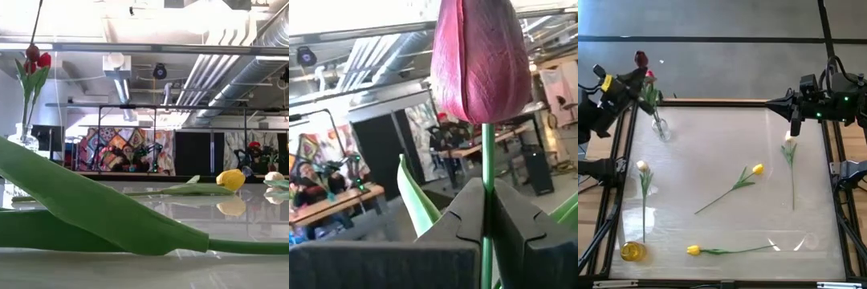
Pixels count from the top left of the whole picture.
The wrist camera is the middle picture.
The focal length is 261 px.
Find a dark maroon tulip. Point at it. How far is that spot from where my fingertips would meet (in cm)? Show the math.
Where the fingertips would meet: pixel (488, 192), depth ≈ 11.0 cm
Dark maroon tulip: pixel (478, 55), depth ≈ 8.3 cm
Forward = object depth − fingertip depth = 8.3 − 11.0 = -2.7 cm
Right of the fingertips ≈ -0.5 cm
Down from the fingertips ≈ -4.8 cm
Distance = √(forward² + right² + down²) = √((-2.7)² + (-0.5)² + (-4.8)²) = 5.5 cm
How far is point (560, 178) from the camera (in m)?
3.804
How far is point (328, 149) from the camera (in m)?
4.303
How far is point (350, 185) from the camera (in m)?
3.091
